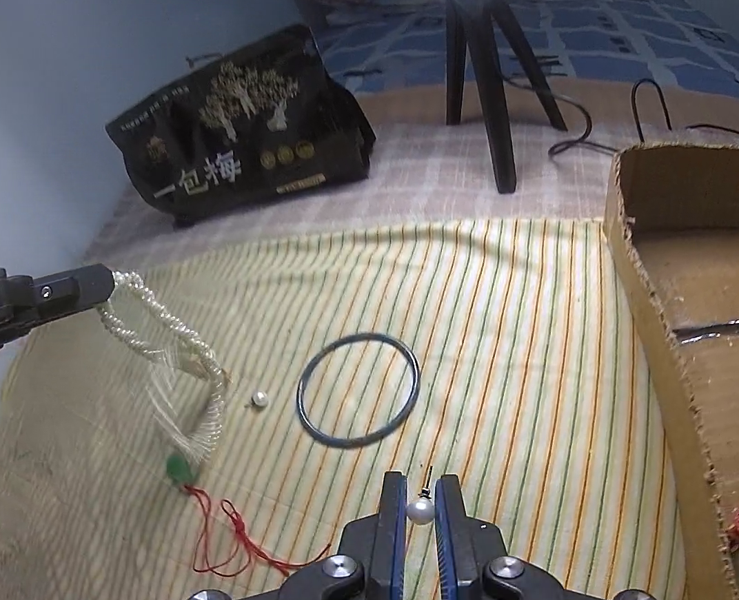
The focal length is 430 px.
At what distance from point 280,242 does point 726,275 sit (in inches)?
12.42

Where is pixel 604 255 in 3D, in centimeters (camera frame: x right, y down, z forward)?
(14.4, -3.3, 23.4)

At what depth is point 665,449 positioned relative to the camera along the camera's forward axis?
152mm

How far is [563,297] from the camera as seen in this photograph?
0.728 feet

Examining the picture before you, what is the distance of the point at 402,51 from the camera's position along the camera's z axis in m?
0.629

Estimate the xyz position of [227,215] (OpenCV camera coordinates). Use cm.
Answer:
(-14.3, -8.8, 40.8)

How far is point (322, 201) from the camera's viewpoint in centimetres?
36.6

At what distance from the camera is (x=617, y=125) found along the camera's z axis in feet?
1.054

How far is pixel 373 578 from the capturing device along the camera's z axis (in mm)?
66

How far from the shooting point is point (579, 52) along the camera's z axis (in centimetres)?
50.1

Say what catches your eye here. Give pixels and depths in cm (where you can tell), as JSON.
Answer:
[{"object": "dark bangle", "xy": [360, 389]}, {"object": "striped cloth", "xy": [547, 322], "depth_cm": 21.6}, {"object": "pearl necklace", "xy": [160, 356]}, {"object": "green pendant", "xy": [176, 468], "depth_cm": 23.7}, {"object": "red cord", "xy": [222, 541]}, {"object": "loose pearl", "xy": [257, 400], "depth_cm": 24.8}]

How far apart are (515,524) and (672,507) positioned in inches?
2.93

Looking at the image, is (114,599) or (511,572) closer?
(511,572)

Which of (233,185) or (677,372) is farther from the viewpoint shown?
(233,185)

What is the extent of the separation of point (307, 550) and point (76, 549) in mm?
207

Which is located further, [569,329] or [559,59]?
[559,59]

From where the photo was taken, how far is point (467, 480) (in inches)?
6.99

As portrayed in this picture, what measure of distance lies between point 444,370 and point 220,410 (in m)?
0.143
